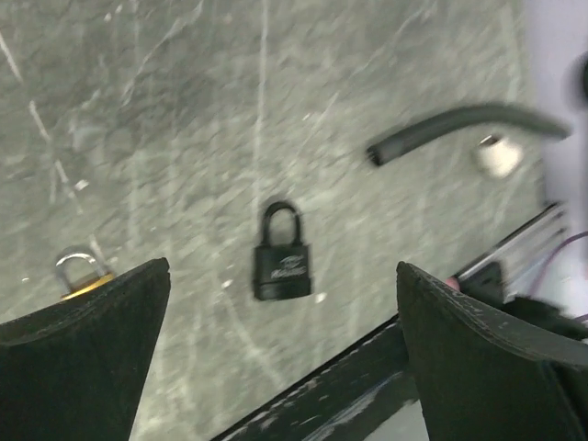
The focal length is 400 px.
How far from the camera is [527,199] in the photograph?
597 mm

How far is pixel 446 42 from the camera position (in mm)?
468

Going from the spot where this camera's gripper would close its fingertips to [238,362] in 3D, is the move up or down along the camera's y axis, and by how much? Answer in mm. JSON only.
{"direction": "down", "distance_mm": 115}

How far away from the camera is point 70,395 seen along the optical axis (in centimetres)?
8.5

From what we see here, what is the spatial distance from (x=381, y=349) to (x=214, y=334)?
0.21 metres

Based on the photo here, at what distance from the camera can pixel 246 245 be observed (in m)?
0.36

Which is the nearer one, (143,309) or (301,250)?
(143,309)

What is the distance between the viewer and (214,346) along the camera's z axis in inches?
14.06

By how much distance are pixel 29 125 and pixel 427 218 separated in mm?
410

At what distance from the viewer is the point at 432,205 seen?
48.5 centimetres

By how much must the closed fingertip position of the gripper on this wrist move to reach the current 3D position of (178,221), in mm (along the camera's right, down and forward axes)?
(-90, -17, 178)

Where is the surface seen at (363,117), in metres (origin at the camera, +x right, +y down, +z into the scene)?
(0.073, -0.108, 0.414)

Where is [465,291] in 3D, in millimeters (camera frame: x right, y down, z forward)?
(229, 95, 524)

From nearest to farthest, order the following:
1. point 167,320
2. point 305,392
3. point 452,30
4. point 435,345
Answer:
point 435,345 → point 167,320 → point 305,392 → point 452,30

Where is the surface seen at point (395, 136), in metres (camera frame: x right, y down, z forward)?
(0.108, -0.089, 0.419)

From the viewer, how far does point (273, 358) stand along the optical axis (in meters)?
0.39

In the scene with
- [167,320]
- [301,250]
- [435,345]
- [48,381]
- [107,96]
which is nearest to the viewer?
[48,381]

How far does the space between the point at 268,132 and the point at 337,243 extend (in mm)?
136

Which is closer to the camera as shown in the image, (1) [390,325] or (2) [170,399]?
(2) [170,399]

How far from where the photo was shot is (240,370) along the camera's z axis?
1.226 feet

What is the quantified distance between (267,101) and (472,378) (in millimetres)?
313

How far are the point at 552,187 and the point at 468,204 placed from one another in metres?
0.24

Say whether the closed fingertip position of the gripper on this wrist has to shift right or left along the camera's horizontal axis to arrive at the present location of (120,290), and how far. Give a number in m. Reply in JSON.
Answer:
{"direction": "left", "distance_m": 0.043}

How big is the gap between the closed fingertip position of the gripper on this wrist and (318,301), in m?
0.27

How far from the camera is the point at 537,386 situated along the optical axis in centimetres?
6.1

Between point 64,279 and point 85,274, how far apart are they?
14 millimetres

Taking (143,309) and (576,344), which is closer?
(576,344)
